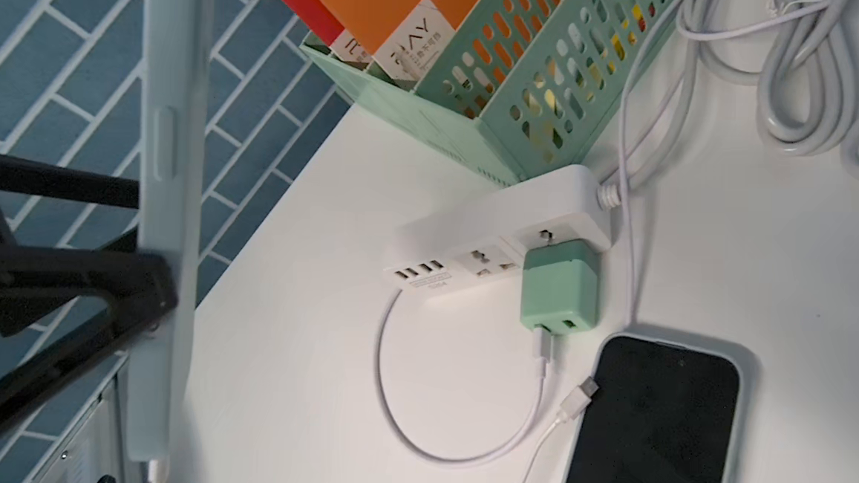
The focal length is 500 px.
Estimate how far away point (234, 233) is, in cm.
63.1
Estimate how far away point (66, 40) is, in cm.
46.5
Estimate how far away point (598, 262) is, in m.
0.302
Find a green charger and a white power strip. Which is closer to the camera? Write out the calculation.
Green charger: at (563, 268), depth ≈ 28.4 cm
White power strip: at (465, 246), depth ≈ 31.5 cm
Comparison: 28.4 < 31.5
Answer: green charger
